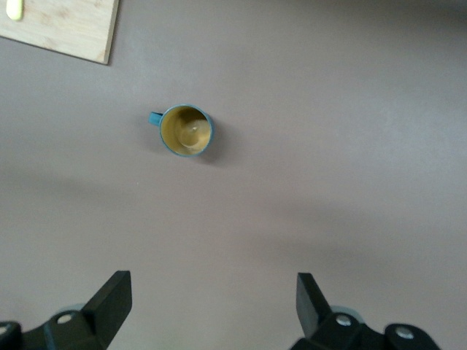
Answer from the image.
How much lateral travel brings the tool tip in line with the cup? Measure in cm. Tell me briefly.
Best guess: 8.0 centimetres to the left.
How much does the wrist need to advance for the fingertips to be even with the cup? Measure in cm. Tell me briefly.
I'd say 38.8 centimetres.
